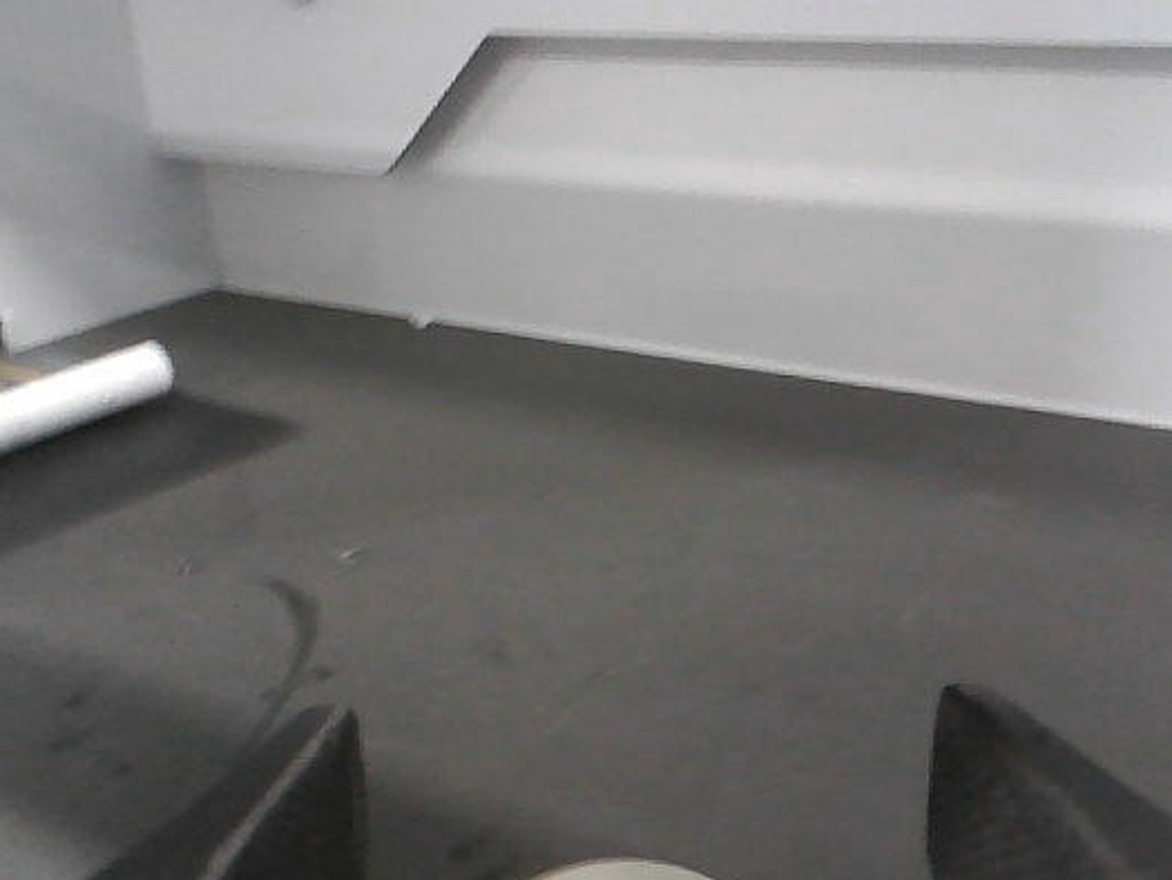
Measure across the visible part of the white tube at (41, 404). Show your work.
Physical size ≈ 3.5 cm
Edges: (33, 383), (52, 433)
Size in pixels = √((52 - 33)² + (433 - 383)²) = 53 px
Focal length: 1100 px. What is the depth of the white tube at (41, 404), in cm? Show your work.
Distance from the camera = focal length × physical size / size in pixels = 1100 × 3.5 / 53 = 72.6 cm
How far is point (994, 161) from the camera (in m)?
0.731
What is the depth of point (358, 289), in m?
1.036
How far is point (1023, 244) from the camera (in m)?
0.745
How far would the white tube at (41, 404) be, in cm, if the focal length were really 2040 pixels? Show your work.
Distance from the camera = focal length × physical size / size in pixels = 2040 × 3.5 / 53 = 134.7 cm
